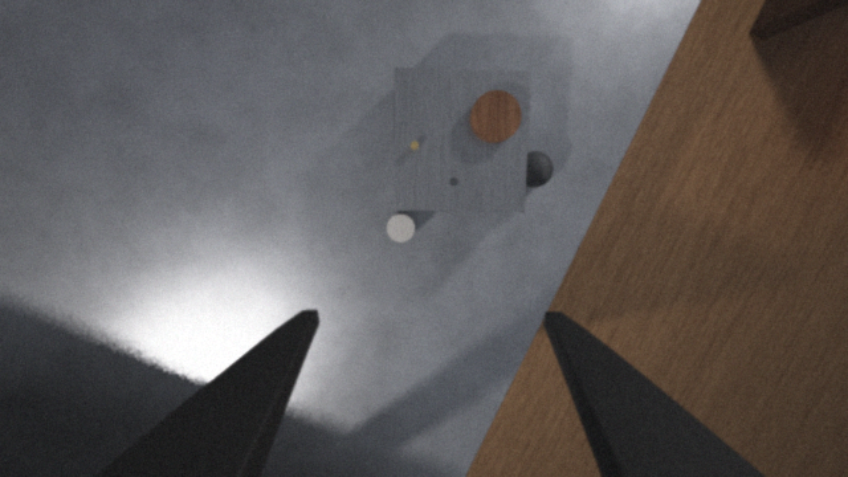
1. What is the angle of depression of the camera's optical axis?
about 83°
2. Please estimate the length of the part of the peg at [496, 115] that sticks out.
about 14 mm
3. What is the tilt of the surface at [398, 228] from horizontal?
about 0°
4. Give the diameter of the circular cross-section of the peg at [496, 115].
about 51 mm
